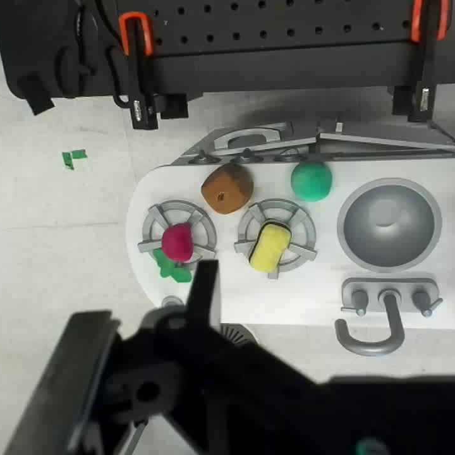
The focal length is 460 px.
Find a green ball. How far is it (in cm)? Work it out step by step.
Position in the image: (311, 177)
Edges: (291, 181), (331, 181)
Apparent span = 331 − 291 = 40 px
Actual span ≈ 6.2 cm
Distance = focal length × actual span / apparent span = 460 × 6.2 / 40 = 71.3 cm
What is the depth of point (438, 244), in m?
0.75
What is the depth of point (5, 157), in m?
1.31
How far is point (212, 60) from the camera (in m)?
0.62
